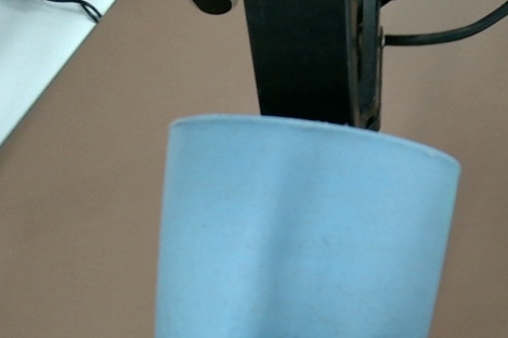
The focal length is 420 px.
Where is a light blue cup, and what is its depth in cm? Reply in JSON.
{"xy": [305, 231], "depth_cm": 8.2}
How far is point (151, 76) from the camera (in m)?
0.683
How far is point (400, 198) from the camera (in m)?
0.086
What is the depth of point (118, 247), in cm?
59.2
